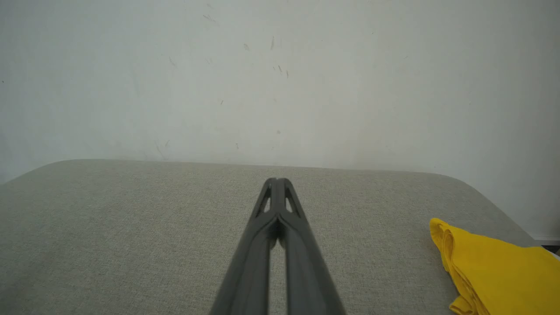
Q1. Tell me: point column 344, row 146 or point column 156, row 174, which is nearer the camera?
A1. Point column 156, row 174

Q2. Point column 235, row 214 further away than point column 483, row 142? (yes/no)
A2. No

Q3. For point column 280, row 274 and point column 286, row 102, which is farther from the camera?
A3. Point column 286, row 102

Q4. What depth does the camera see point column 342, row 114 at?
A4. 0.545 metres

